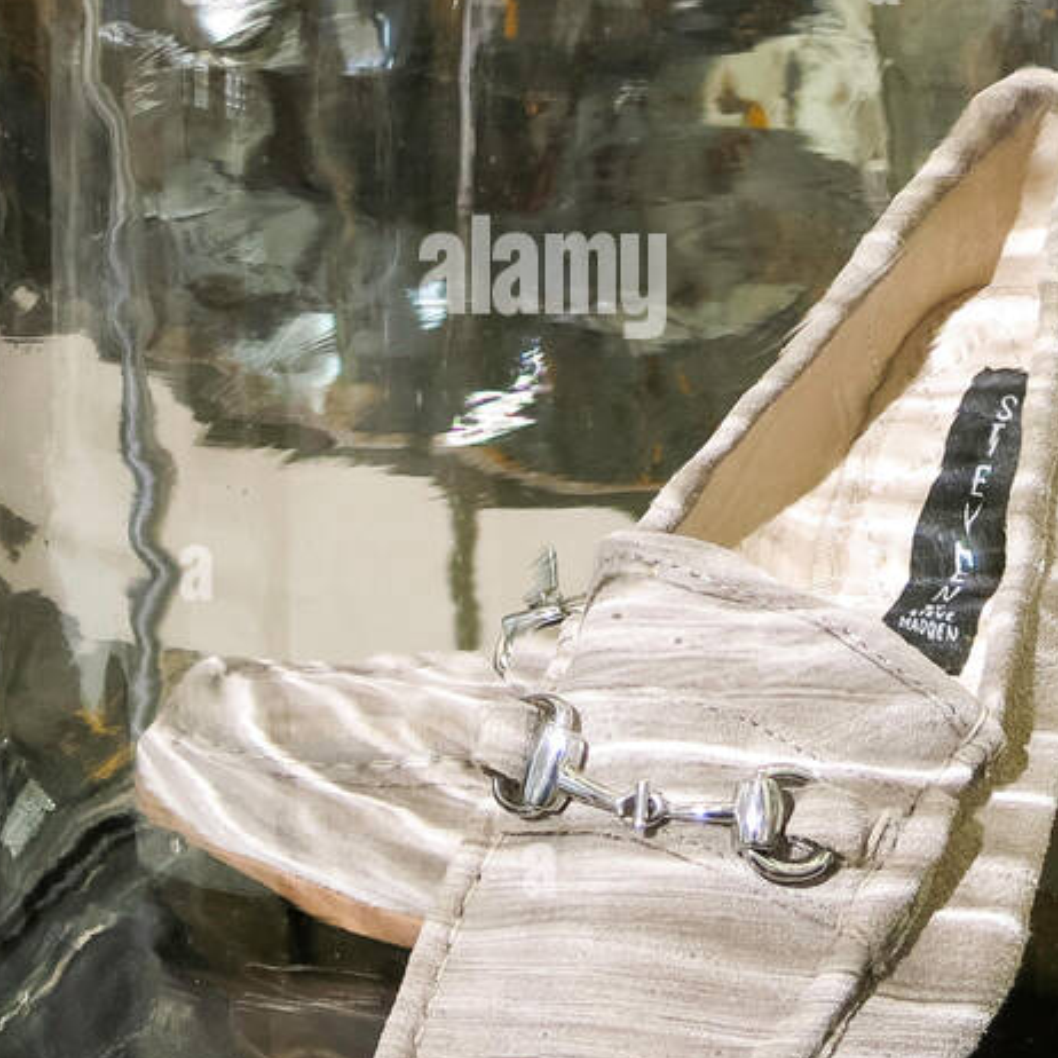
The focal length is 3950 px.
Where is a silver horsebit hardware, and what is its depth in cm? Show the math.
Pixel: (644, 800)
Edge pixels: (493, 672), (818, 882)
Apparent size = √((818 − 493)² + (882 − 672)²) = 387 px
Actual size ≈ 6.2 cm
Distance from the camera = focal length × actual size ÷ apparent size = 3950 × 6.2 ÷ 387 = 63.3 cm
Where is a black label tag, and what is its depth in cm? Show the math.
Pixel: (962, 523)
Edge pixels: (930, 656), (1001, 369)
Apparent size = √((1001 − 930)² + (656 − 369)²) = 296 px
Actual size ≈ 5.4 cm
Distance from the camera = focal length × actual size ÷ apparent size = 3950 × 5.4 ÷ 296 = 72.1 cm
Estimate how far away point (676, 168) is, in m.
0.765
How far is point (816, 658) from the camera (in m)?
0.633
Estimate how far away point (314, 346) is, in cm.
76.9
